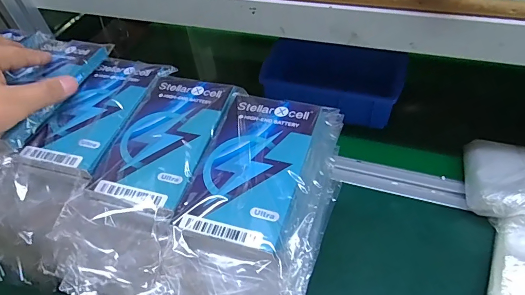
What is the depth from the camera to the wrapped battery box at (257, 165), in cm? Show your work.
Edges: (303, 103), (232, 243)
Physical span across the view ≈ 11.8 cm
Apparent span = √((303 − 232)² + (243 − 103)²) = 157 px
Focal length ≈ 360 px
Depth = focal length × physical span ÷ apparent span = 360 × 11.8 ÷ 157 = 27.1 cm
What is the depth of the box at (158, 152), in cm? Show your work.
Edges: (204, 81), (129, 204)
Physical span across the view ≈ 12.0 cm
Apparent span = √((204 − 129)² + (204 − 81)²) = 144 px
Depth = focal length × physical span ÷ apparent span = 360 × 12.0 ÷ 144 = 30.0 cm
